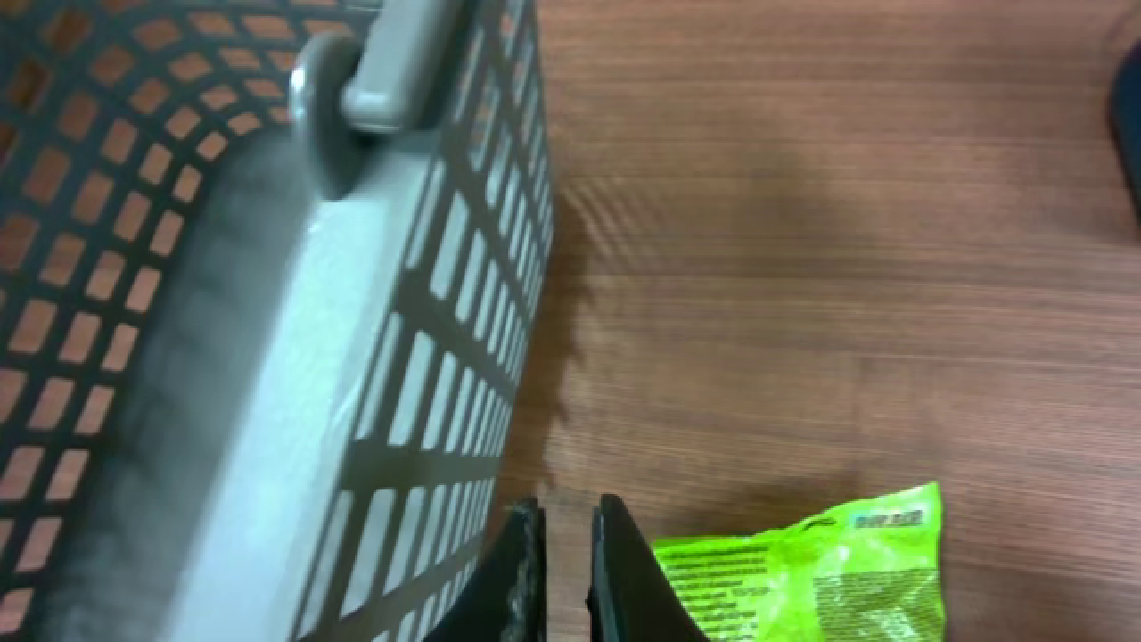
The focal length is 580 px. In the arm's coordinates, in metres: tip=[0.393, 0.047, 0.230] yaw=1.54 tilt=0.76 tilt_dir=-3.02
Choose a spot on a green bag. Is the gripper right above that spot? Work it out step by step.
Green bag: pixel (826, 580)
Spot straight below the gripper: (626, 508)
Gap right in the image: about 0.098 m
Gap up in the image: about -0.032 m
Image right, in the arm's axes = (cos(yaw), sin(yaw)) = (cos(1.54), sin(1.54)) = (0.031, 1.000)
Image up, in the arm's axes = (-sin(yaw), cos(yaw)) = (-1.000, 0.031)
Move = gap right * image right + gap up * image up = 0.098 * (0.031, 1.000) + (-0.032) * (-1.000, 0.031) = (0.035, 0.097) m
New position = tip + move = (0.393, 0.047) + (0.035, 0.097) = (0.428, 0.144) m
Distance to move = sqrt(0.035^2 + 0.097^2) = 0.103 m
Lined up (within 0.02 m)? 0.103 >= 0.02, so no
